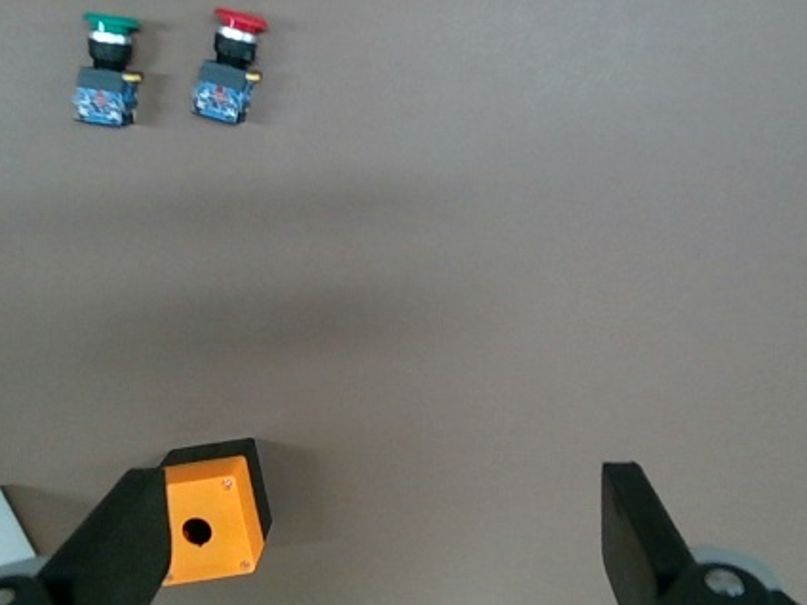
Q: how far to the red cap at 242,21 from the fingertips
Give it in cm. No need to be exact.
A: 42
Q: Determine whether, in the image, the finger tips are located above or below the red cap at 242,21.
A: below
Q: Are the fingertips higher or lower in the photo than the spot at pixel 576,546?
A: higher
